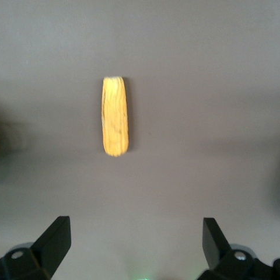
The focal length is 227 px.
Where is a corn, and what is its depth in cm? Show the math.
Location: (115, 116)
Endpoints: (115, 76), (115, 156)
Size in the image = 156 - 76 = 80 px
Physical size ≈ 15.8 cm
Distance = focal length * physical size / size in the image = 227 * 15.8 / 80 = 44.8 cm
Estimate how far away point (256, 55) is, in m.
0.412
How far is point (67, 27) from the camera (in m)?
0.420
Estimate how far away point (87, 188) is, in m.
0.546
